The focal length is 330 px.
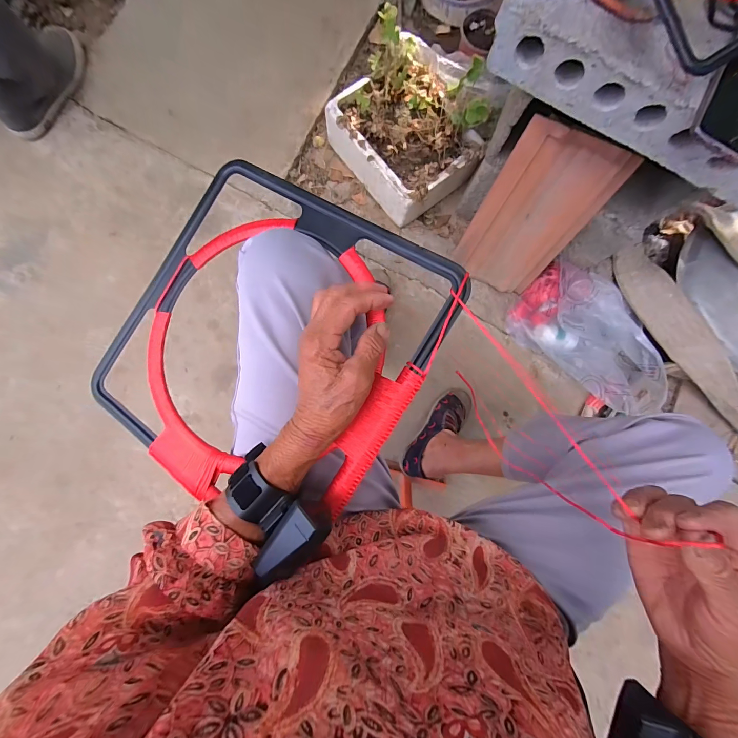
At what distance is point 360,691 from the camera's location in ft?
0.585

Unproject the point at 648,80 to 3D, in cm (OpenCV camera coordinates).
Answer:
(35.6, -36.7, 41.5)

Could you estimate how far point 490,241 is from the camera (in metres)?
0.743

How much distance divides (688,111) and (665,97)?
3.8 cm

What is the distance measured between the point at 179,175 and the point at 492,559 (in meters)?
0.991

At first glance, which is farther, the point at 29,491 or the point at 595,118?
the point at 29,491

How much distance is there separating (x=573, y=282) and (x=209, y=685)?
2.879 ft

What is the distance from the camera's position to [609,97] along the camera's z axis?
455mm

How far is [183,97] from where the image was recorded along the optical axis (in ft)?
2.580

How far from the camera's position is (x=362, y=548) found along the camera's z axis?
0.296 metres

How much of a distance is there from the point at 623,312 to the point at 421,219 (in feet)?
1.711

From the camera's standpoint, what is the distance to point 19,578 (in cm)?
69.1

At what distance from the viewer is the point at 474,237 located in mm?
739

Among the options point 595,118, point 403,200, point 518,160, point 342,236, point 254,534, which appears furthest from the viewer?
point 403,200

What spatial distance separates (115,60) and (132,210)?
0.350 meters

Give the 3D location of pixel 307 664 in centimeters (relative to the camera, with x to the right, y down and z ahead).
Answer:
(-3.6, 17.3, 19.1)

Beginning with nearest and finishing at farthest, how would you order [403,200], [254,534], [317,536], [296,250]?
1. [317,536]
2. [254,534]
3. [296,250]
4. [403,200]

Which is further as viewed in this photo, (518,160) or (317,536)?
(518,160)

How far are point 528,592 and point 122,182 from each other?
1.087 m

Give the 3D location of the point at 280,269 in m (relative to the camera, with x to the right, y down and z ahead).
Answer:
(-0.081, -0.090, 0.295)

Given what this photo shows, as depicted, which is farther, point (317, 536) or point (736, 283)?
point (736, 283)

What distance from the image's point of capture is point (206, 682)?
181mm

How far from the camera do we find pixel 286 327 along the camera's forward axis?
0.300 m
